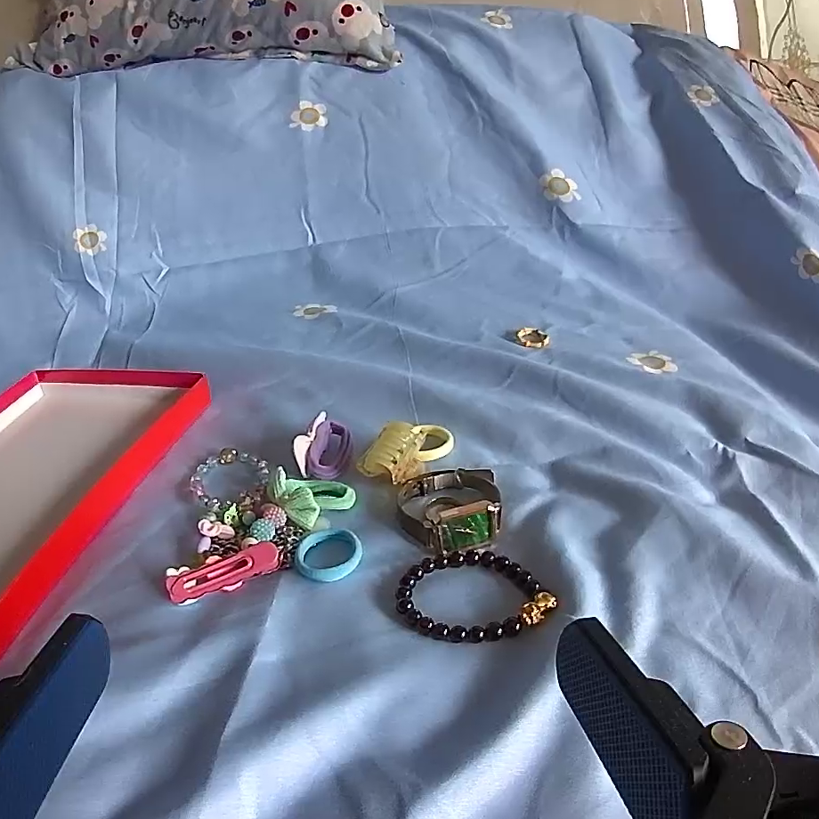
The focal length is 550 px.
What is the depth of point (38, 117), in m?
0.58
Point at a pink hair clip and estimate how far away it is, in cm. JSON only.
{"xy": [221, 578], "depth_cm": 26.4}
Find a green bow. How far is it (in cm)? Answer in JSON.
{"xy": [295, 500], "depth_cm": 30.2}
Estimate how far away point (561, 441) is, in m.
0.32
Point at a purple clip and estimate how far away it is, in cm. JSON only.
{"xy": [327, 442], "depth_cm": 35.2}
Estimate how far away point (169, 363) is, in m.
0.50
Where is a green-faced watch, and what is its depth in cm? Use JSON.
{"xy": [452, 515], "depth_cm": 26.5}
